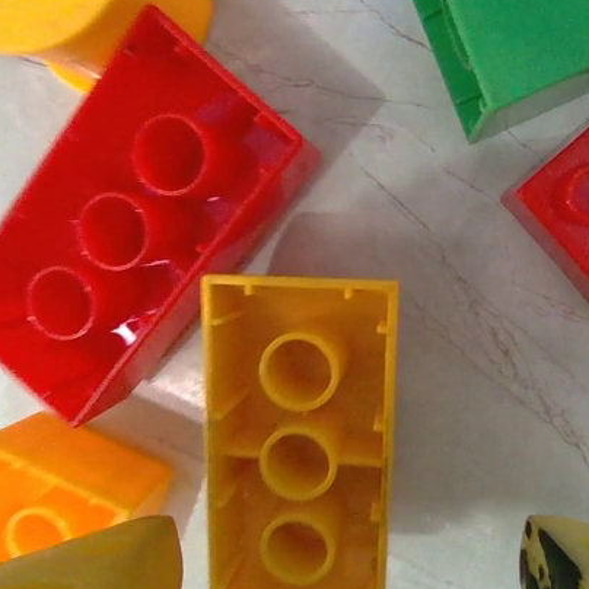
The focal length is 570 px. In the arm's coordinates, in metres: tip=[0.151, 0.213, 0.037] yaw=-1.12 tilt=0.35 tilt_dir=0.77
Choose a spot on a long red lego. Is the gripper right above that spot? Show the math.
Long red lego: at (121, 226)
Spot straight below the gripper: (356, 511)
Offset right in the image ~ -0.040 m
Offset up in the image ~ 0.052 m
Image right, in the arm's axes = (cos(yaw), sin(yaw)) = (cos(-1.12), sin(-1.12)) = (0.436, -0.900)
Image up, in the arm's axes = (-sin(yaw), cos(yaw)) = (0.900, 0.436)
Move = offset right * image right + offset up * image up = -0.040 * (0.436, -0.900) + 0.052 * (0.900, 0.436) = (0.029, 0.059) m
Target = tip + move = (0.151, 0.213) + (0.029, 0.059) = (0.180, 0.272) m
Distance to move = sqrt(0.029**2 + 0.059**2) = 0.066 m
Lined up (within 0.02 m)? 0.066 >= 0.02, so no
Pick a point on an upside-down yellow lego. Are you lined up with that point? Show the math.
Upside-down yellow lego: at (301, 452)
Spot straight below the gripper: (356, 511)
Offset right in the image ~ -0.010 m
Offset up in the image ~ 0.011 m
Image right, in the arm's axes = (cos(yaw), sin(yaw)) = (cos(-1.12), sin(-1.12)) = (0.436, -0.900)
Image up, in the arm's axes = (-sin(yaw), cos(yaw)) = (0.900, 0.436)
Move = offset right * image right + offset up * image up = -0.010 * (0.436, -0.900) + 0.011 * (0.900, 0.436) = (0.006, 0.014) m
Target = tip + move = (0.151, 0.213) + (0.006, 0.014) = (0.157, 0.227) m
Distance to move = sqrt(0.006**2 + 0.014**2) = 0.015 m
Lined up (within 0.02 m)? 0.015 < 0.02, so yes
